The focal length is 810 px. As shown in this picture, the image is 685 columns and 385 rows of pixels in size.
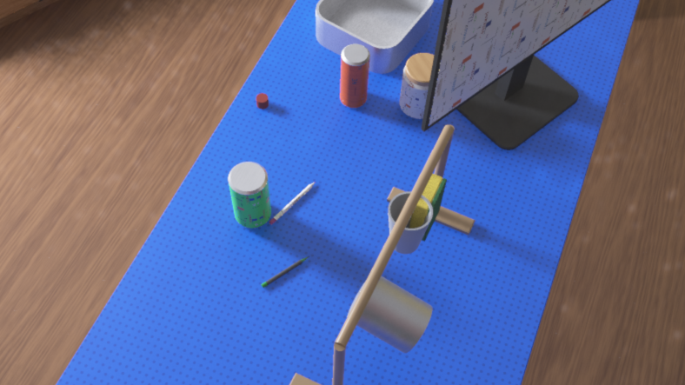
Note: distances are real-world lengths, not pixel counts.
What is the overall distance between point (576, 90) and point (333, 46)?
0.497m

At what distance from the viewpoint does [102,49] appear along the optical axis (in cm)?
269.7

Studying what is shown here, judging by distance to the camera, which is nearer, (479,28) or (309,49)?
(479,28)

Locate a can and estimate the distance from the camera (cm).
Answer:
[354, 76], 149.7 cm

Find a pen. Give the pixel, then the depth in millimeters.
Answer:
(291,203), 1460 millimeters

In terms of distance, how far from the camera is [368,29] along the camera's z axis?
169.1 cm

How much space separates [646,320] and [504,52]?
3.838 feet

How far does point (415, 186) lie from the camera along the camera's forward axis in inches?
46.52

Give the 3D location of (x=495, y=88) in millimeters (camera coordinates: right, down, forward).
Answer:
(304, -208, 1607)

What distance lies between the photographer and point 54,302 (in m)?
2.220

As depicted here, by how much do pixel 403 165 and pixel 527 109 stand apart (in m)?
0.278

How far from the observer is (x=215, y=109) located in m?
2.578

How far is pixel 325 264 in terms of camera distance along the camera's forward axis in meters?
1.405

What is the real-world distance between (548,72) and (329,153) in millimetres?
483

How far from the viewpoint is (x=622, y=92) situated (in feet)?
8.706

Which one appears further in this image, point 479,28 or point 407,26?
point 407,26

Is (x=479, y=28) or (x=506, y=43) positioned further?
(x=506, y=43)

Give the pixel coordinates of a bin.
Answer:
[375, 16]

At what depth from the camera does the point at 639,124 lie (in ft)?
8.483

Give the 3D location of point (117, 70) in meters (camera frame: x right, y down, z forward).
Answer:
(-0.735, -0.398, 2.652)
